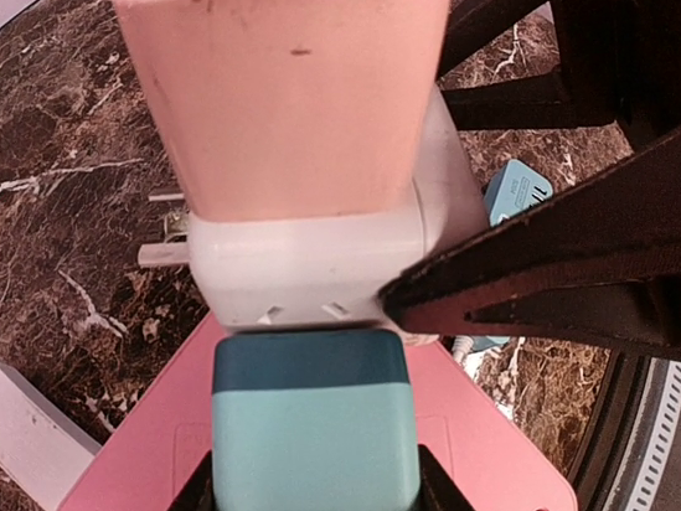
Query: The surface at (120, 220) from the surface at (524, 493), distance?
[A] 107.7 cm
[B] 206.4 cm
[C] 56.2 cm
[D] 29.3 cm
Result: [D]
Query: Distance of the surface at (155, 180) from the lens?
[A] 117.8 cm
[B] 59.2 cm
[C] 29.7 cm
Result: [C]
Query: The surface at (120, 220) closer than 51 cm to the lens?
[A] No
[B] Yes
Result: [B]
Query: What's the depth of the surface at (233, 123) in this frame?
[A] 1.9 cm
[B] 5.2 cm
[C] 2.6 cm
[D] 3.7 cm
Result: [B]
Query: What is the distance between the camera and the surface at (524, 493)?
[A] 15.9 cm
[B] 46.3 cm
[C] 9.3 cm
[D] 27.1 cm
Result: [C]
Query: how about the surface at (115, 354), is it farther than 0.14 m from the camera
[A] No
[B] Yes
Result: [B]
